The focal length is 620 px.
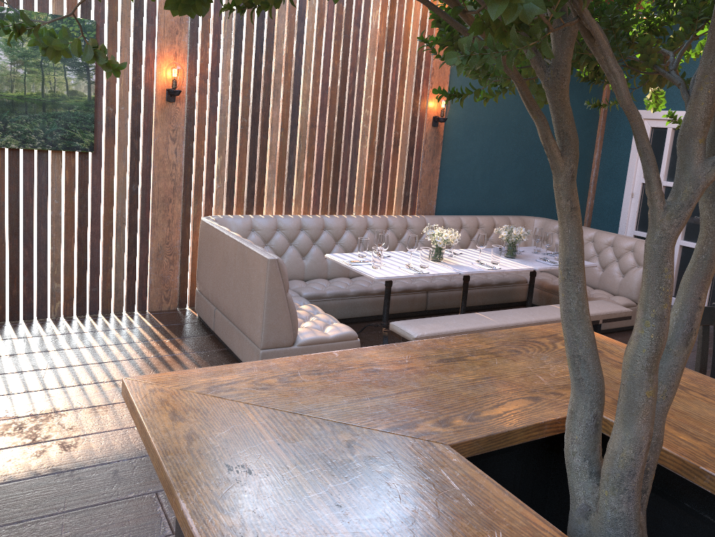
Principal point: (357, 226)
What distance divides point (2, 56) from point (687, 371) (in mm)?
4649

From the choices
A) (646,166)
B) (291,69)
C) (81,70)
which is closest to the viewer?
(646,166)

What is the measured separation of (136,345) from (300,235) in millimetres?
1777

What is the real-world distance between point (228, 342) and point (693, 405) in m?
3.33

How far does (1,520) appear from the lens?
2.55 m

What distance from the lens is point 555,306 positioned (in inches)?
202

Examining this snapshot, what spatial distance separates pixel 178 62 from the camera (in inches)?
200

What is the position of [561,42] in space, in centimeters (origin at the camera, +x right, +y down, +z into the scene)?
(43, -39, 130)

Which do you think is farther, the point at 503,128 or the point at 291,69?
the point at 503,128

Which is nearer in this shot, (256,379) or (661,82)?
(256,379)

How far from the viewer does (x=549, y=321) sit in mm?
4786

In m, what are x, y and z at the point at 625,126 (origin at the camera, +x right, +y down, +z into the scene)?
(3.30, -1.24, 7.62)

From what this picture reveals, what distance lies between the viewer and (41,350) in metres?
4.31

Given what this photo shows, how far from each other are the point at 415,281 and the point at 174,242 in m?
2.26

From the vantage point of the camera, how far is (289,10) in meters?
5.49

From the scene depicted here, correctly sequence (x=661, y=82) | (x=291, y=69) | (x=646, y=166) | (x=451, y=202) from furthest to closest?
(x=451, y=202), (x=291, y=69), (x=661, y=82), (x=646, y=166)

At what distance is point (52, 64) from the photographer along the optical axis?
458 centimetres

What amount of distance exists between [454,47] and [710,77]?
839 millimetres

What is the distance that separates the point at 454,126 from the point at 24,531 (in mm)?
5375

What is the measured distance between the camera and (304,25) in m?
5.59

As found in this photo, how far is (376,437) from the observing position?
1.48 meters

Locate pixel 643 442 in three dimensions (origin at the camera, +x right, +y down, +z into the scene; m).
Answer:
(0.59, 0.44, 1.27)

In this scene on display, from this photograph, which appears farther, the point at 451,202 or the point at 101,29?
the point at 451,202
